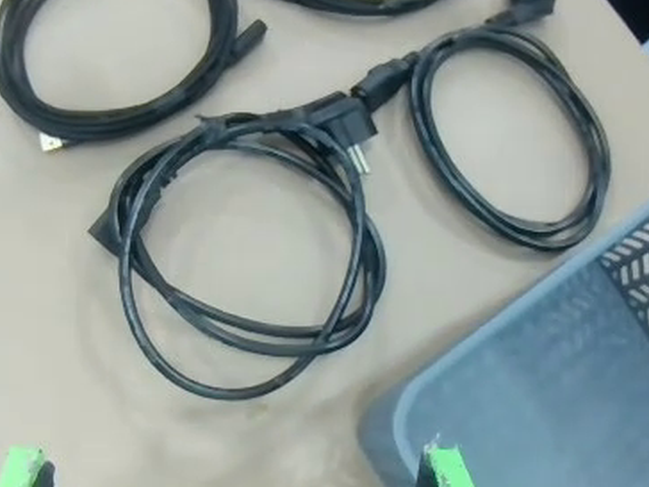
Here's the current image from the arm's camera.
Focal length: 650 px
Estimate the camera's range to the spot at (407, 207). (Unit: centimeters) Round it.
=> 40 centimeters.
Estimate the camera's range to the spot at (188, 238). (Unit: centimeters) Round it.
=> 38 centimeters.
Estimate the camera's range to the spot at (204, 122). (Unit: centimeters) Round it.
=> 37 centimeters.
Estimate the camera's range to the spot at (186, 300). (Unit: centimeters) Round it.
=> 34 centimeters.
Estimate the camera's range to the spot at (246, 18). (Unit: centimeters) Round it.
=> 42 centimeters.
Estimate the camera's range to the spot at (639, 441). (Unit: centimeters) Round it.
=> 38 centimeters.
